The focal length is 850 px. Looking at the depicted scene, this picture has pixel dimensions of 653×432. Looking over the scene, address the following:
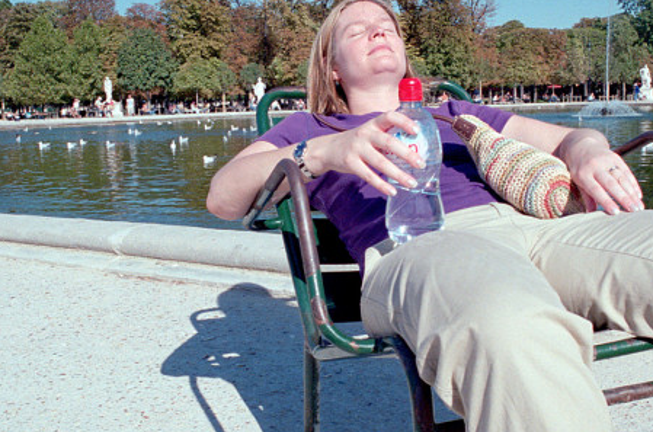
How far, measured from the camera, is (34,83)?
67714 mm

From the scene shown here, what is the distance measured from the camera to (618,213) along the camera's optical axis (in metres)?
1.93

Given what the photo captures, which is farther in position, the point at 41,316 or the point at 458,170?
the point at 41,316

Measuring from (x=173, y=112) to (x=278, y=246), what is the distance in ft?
217

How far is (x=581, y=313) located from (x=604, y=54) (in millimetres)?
73374

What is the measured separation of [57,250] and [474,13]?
191 feet

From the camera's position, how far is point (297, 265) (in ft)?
7.06

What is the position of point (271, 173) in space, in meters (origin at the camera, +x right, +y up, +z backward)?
(-0.13, 0.10, -2.05)

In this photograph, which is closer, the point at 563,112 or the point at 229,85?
the point at 563,112

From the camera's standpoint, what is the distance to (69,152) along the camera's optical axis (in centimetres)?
2650

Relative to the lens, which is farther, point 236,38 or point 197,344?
point 236,38

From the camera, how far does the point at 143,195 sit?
1382 centimetres

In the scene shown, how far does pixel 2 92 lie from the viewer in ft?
231

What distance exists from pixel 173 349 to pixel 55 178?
1483 cm

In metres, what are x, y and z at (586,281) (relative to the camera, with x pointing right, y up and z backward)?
(0.55, -0.14, -1.77)

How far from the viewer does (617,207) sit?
1955mm

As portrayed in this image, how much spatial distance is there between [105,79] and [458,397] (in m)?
67.4

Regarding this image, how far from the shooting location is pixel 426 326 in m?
1.42

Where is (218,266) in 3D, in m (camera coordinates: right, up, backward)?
(-0.65, -0.31, -5.23)

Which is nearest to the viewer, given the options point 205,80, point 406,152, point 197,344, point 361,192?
point 406,152

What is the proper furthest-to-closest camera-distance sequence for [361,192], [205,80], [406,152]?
[205,80] > [361,192] > [406,152]

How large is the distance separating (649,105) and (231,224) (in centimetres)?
4933

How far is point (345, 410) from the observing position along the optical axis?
303 cm
